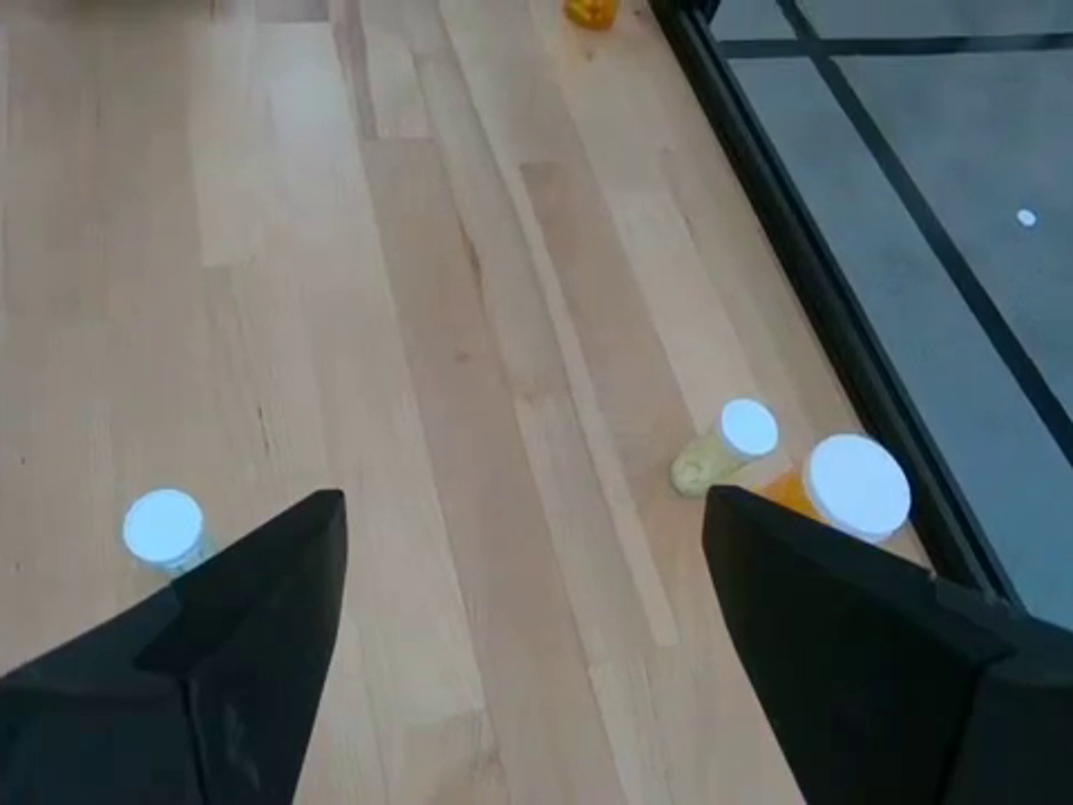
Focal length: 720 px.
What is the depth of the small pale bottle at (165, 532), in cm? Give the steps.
Real span ≈ 2.8 cm
Endpoints: (165, 490), (165, 571)
Apparent span = 571 - 490 = 81 px
Distance from the camera = focal length × real span / apparent span = 720 × 2.8 / 81 = 24.9 cm
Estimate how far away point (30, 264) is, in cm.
35.8
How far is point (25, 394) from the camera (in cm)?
32.8
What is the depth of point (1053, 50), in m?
2.265
